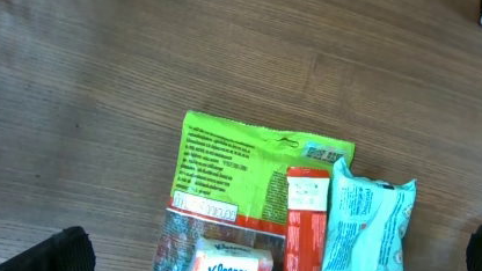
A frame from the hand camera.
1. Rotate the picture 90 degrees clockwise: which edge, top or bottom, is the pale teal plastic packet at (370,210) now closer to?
bottom
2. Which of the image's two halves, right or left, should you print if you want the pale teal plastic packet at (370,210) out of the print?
left
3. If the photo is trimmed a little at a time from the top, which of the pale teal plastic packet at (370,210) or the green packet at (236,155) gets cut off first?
the green packet
